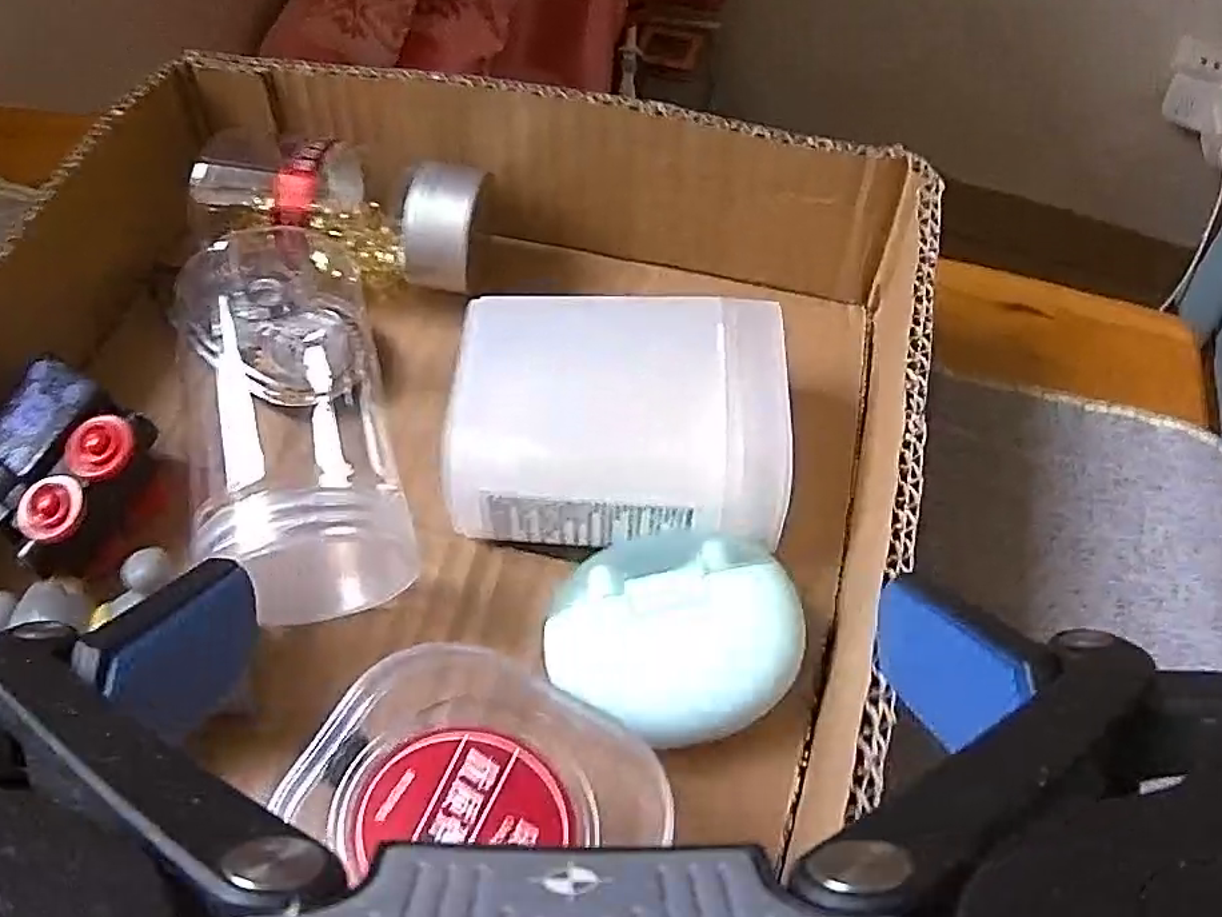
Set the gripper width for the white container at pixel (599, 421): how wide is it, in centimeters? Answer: My estimate is 8.0 cm.
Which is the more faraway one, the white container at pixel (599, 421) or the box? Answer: The box.
